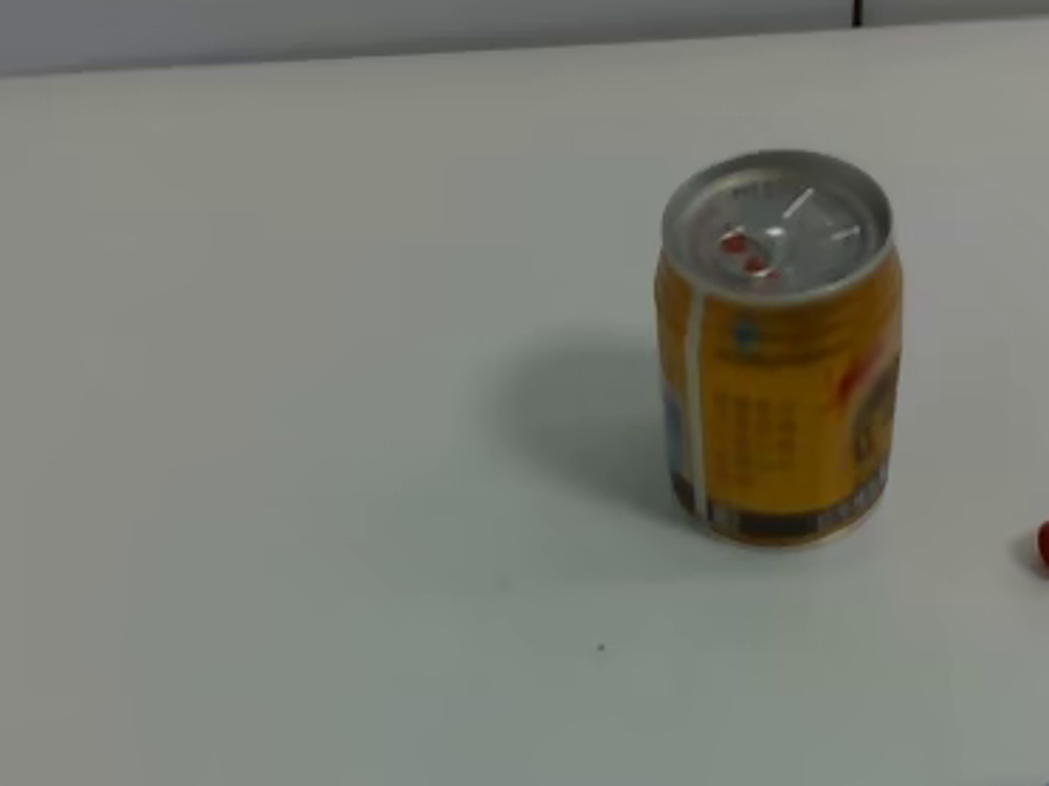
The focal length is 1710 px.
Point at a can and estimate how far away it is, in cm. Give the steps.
Location: (776, 283)
Opposite edges: (778, 153), (778, 545)
Span in the image = 545 - 153 = 392 px
Actual span ~ 11.0 cm
Distance = focal length * actual span / span in the image = 1710 * 11.0 / 392 = 48.0 cm
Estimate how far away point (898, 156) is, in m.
0.626
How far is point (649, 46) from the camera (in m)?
0.682
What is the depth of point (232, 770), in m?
0.462
